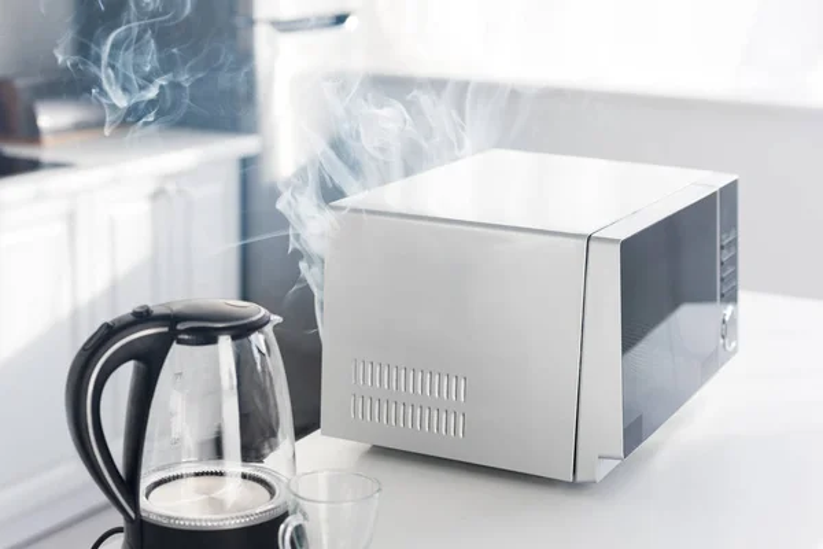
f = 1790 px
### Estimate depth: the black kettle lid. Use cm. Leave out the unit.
172

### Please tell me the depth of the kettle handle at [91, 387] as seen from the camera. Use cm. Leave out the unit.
165

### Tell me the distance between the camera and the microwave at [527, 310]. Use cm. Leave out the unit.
198

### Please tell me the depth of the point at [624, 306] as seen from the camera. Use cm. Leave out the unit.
196

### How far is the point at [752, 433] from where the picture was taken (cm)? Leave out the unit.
218

